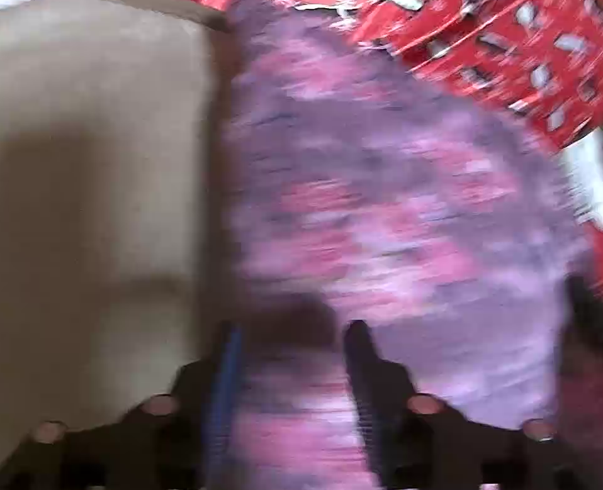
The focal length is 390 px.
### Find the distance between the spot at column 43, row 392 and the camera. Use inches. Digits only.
5

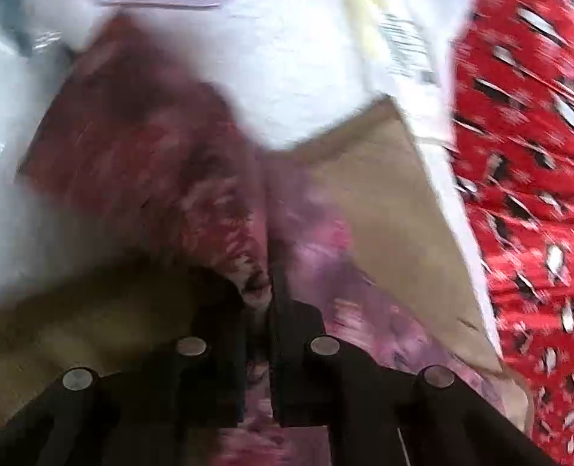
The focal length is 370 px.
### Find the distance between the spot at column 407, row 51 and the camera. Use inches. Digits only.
11

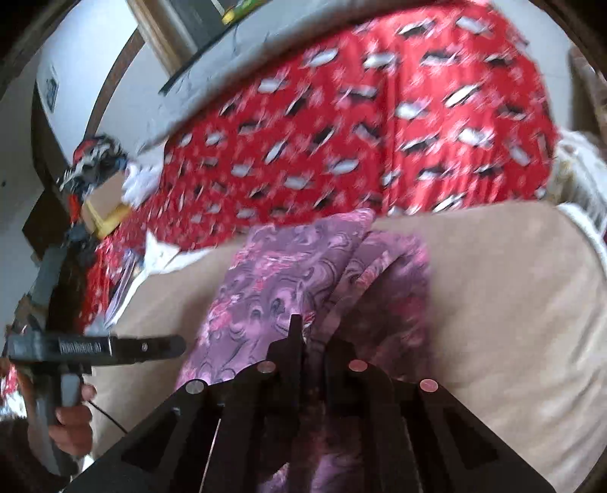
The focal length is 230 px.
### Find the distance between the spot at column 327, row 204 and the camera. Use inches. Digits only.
15

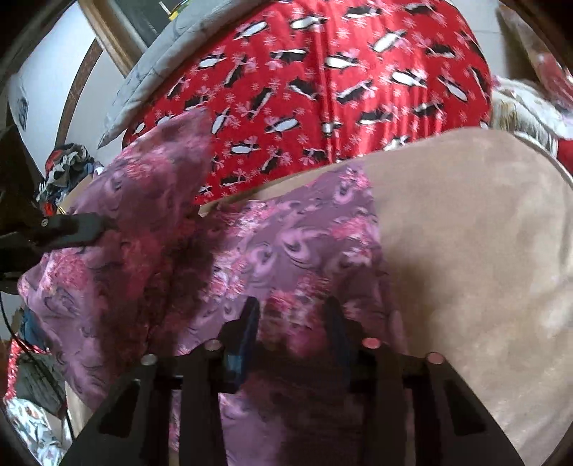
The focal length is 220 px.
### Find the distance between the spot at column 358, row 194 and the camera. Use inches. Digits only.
7

